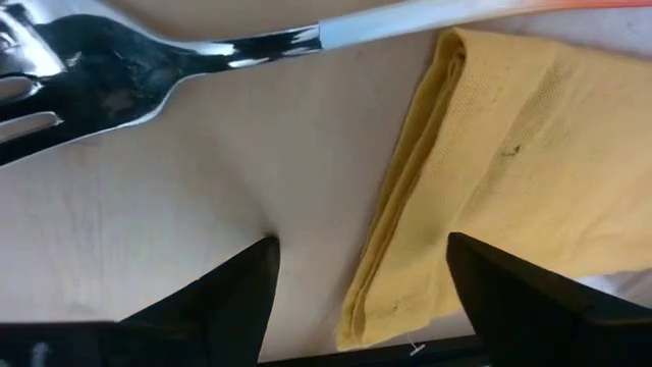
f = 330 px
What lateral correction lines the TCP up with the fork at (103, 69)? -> left: 5.1 centimeters
